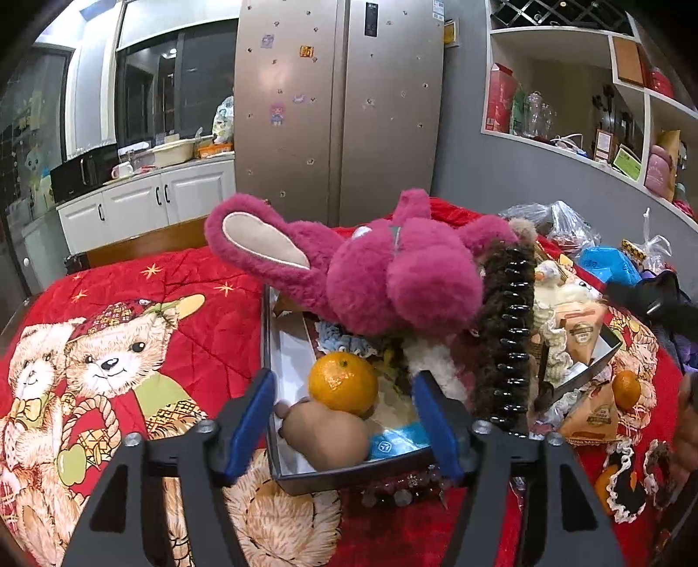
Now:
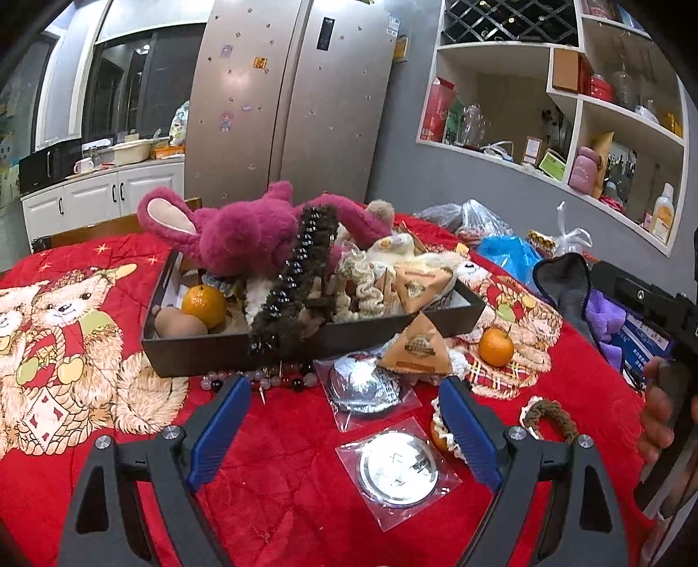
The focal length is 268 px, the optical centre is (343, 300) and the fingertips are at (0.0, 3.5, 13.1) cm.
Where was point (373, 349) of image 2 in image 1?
[545, 416]
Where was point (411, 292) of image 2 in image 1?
[580, 337]
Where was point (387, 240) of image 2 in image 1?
[540, 272]
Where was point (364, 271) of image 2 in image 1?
[556, 331]
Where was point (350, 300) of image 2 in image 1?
[538, 367]
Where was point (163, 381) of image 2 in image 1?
[300, 501]
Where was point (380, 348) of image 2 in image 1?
[551, 414]
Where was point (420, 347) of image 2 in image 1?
[601, 418]
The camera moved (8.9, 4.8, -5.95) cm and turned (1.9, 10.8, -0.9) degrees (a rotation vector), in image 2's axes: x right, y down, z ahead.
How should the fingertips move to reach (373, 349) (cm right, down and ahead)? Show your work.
Same point in image 1: (545, 416)
Lens distortion: too large to triangulate
Estimated depth ≈ 21.8 cm
Right of the camera = (x - centre x) × depth / focal length = (373 - 343) × 21.8 / 268 = 2.4 cm
Down from the camera = (y - centre y) × depth / focal length = (349 - 300) × 21.8 / 268 = 4.0 cm
From the fingertips = (right, down, depth) - fingertips = (2.4, 4.0, 21.8) - (0.0, 3.5, 13.1) = (2.4, 0.5, 8.7) cm
Between the fingers? no
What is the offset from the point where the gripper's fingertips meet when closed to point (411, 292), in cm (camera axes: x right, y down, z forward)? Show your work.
Same point in image 1: (580, 337)
Lens distortion: too large to triangulate
Estimated depth ≈ 23.4 cm
Right of the camera = (x - centre x) × depth / focal length = (411 - 343) × 23.4 / 268 = 5.9 cm
Down from the camera = (y - centre y) × depth / focal length = (292 - 300) × 23.4 / 268 = -0.7 cm
From the fingertips = (right, down, depth) - fingertips = (5.9, -0.7, 23.4) - (0.0, 3.5, 13.1) = (5.9, -4.2, 10.3) cm
Between the fingers? no
